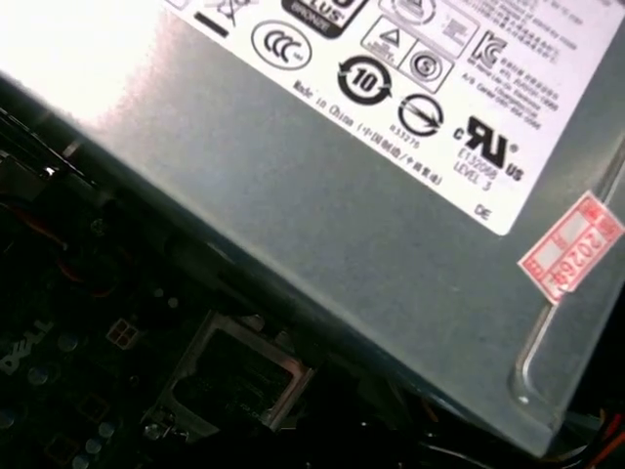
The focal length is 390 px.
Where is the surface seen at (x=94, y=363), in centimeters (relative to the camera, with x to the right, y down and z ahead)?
(-9.4, 5.4, 16.5)

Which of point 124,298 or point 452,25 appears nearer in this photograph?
point 452,25

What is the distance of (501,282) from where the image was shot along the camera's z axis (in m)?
0.045

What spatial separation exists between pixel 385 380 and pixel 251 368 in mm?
64

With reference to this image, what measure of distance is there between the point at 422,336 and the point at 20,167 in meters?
0.176

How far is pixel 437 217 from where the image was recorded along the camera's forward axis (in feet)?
0.151

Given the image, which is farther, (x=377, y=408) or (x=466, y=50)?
(x=377, y=408)

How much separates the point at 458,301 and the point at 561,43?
4.0cm

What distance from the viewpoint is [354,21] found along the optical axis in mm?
50

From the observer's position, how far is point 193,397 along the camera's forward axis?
0.168m

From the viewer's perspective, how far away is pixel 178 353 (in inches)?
6.73

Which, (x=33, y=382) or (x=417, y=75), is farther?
(x=33, y=382)

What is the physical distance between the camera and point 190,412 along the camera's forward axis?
0.545 feet

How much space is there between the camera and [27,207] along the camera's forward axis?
151mm

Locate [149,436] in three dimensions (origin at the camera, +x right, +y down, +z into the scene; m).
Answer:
(-0.068, 0.083, 0.160)

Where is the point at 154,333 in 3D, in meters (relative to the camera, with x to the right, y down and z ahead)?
(-0.070, 0.042, 0.171)

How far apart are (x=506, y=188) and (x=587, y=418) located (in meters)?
0.178

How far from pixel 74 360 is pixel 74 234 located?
5.5 centimetres

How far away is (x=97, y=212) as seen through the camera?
179 mm

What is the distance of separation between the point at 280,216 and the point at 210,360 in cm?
14.7

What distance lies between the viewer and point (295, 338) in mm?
180
